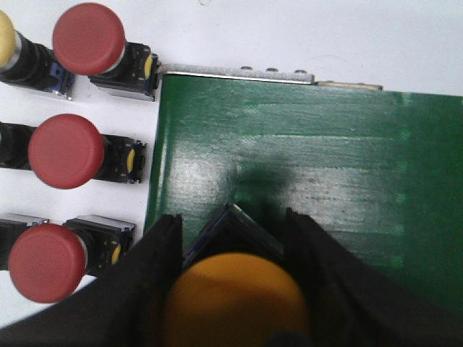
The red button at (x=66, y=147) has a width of 1.5 inches.
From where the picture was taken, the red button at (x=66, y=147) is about 7.0 inches away.
